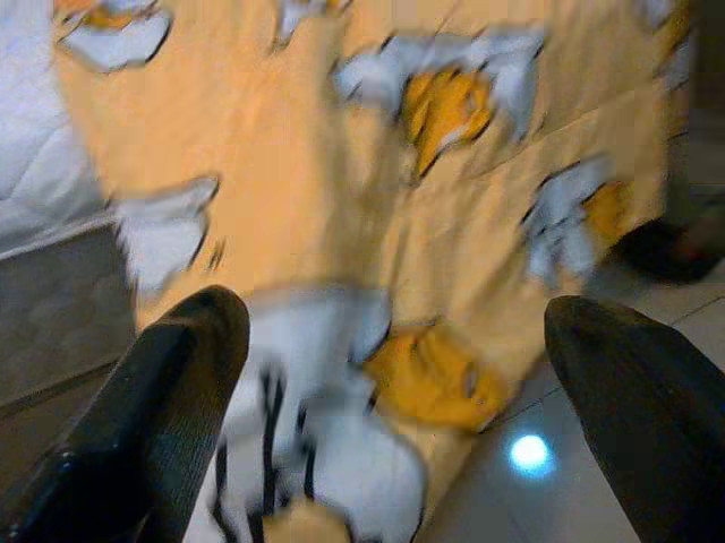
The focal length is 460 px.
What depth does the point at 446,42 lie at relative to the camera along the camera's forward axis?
0.560 meters

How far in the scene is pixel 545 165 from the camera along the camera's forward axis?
0.586 metres

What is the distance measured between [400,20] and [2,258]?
512mm

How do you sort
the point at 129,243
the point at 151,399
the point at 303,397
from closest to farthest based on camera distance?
1. the point at 151,399
2. the point at 303,397
3. the point at 129,243

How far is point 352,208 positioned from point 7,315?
17.02 inches

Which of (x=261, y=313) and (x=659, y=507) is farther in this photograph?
(x=261, y=313)

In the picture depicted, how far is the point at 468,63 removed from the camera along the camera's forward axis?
22.49 inches

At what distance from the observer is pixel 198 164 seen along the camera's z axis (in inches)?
17.22

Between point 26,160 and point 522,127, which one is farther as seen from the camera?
point 522,127

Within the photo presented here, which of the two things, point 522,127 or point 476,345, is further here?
point 522,127

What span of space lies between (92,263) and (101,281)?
0.030 meters

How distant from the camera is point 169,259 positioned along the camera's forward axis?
0.364m

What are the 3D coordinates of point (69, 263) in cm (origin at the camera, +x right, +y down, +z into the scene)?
(-32.9, -1.0, 51.1)

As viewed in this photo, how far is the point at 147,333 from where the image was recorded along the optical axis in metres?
0.076

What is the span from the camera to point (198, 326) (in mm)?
78

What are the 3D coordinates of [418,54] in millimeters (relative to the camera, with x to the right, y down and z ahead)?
(67, -263, 553)

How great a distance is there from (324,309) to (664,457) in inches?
9.73

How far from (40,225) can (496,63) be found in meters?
0.558

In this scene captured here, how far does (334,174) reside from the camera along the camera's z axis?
0.384 meters

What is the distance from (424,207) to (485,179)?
3.85 inches

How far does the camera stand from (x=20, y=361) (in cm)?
57.6

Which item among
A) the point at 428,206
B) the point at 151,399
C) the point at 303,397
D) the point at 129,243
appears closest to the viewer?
the point at 151,399

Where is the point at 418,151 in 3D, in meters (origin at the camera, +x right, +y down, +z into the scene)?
(0.062, -0.137, 0.520)
